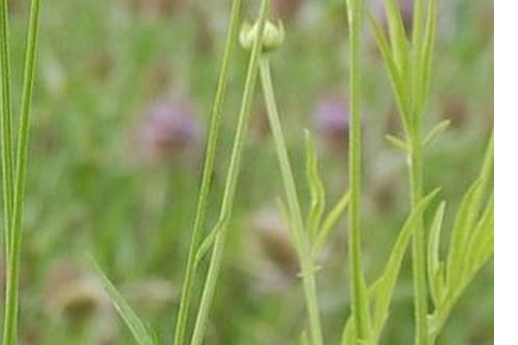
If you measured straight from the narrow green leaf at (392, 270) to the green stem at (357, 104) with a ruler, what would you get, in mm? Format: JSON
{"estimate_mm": 46}

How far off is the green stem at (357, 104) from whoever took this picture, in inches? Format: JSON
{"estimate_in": 20.9}

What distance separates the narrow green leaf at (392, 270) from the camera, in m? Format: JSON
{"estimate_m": 0.550}

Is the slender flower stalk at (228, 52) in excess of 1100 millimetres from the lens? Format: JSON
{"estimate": false}

